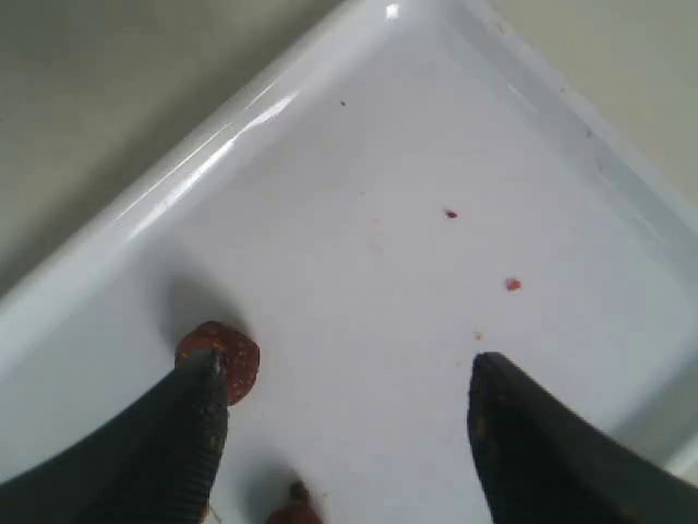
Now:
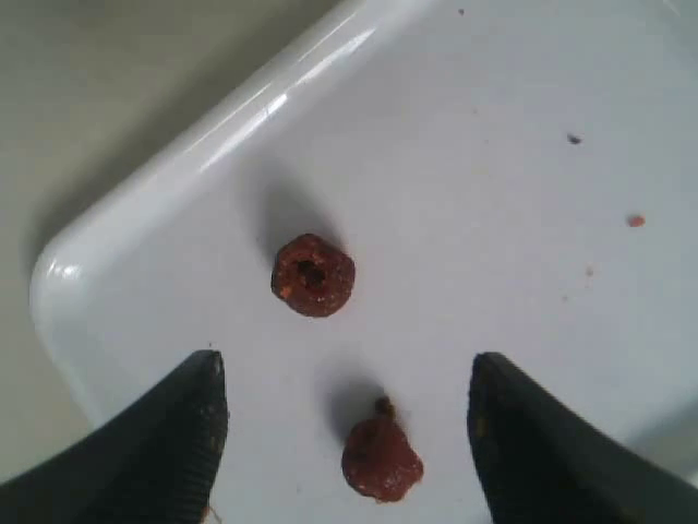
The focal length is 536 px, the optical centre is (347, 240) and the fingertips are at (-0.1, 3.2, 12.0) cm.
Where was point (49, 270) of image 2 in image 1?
out of view
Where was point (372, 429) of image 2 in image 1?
[286, 517]
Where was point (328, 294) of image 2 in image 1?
[232, 382]
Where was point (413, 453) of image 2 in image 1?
out of view
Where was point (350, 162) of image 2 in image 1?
[251, 247]
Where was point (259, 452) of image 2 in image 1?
out of view
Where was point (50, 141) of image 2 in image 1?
out of view
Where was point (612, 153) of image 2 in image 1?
[484, 224]
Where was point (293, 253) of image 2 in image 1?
[194, 341]
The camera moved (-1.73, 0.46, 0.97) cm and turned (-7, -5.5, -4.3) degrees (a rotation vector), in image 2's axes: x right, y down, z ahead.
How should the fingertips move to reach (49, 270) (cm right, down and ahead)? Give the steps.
In image 1: out of view, so can't triangulate
Depth by eye ≈ 20.8 cm
Right of the camera ≈ -11.4 cm
Down from the camera ≈ 1.1 cm
Offset = (right, down, depth) − fingertips = (-11.4, 1.1, 20.8) − (-0.1, 3.2, 12.0) = (-11.3, -2.1, 8.8) cm
If I closed now, would that point be between the fingertips? no
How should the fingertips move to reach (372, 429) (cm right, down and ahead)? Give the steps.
In image 1: (286, 517)
Lens distortion: small
Without the rotation = (286, 517) rotated by (7, 5.5, 4.3) degrees = (323, 434)
Parallax in x = 323 − 372 = -49 px
Pixels from centre = 323 − 347 = -24 px
Depth = (focal length × move right − pixels from centre × move ahead) / parallax = (536 × (-1.73) − (-24) × 0.97) / (-49) = (-927.28 − (-23.28)) / (-49) = -904 / (-49) = 18.4 cm
Right of the camera = (x − centre x) × depth / focal length = (372 − 347) × 18.4 / 536 = 0.9 cm
Down from the camera = (y − centre y) × depth / focal length = (429 − 240) × 18.4 / 536 = 6.5 cm
Offset = (right, down, depth) − fingertips = (0.9, 6.5, 18.4) − (-0.1, 3.2, 12.0) = (1.0, 3.3, 6.4) cm
If I closed now, would that point be between the fingertips? no
